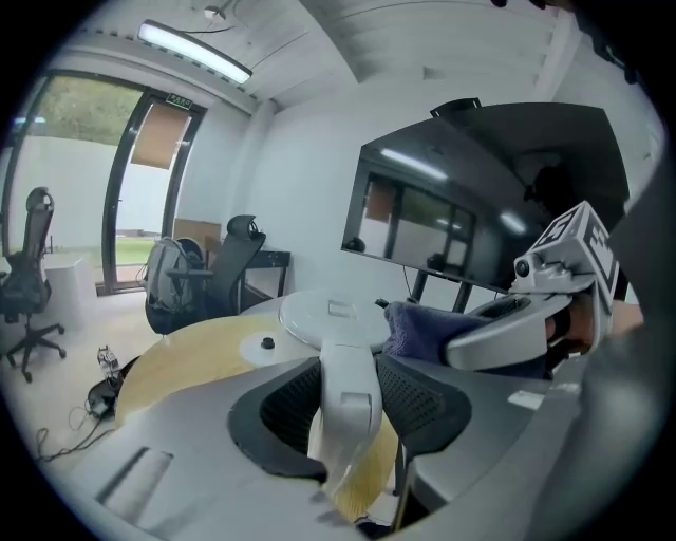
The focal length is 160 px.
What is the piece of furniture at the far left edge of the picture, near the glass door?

A black office chair

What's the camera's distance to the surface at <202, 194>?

1546 mm

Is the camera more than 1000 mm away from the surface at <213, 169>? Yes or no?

yes

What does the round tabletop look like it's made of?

Light-coloured wood

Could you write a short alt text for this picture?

A fisheye view from a gripper in a bright white room with office furniture and glass doors.

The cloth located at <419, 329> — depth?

103 mm

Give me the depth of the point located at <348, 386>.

85 mm

